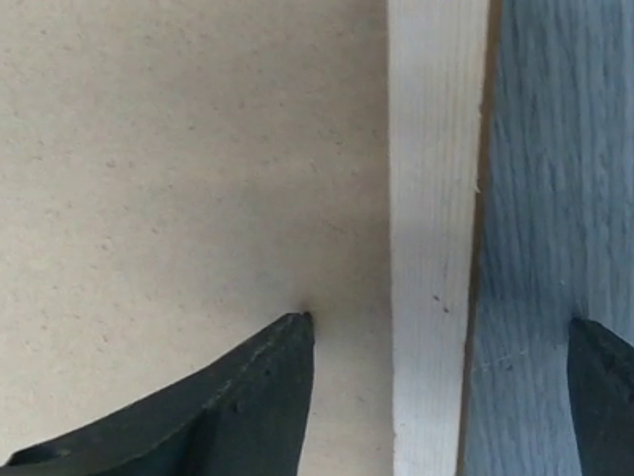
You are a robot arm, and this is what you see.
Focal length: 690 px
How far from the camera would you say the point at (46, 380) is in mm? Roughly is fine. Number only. 194
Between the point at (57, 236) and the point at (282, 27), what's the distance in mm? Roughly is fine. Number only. 75
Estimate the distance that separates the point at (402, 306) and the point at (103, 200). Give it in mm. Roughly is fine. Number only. 68
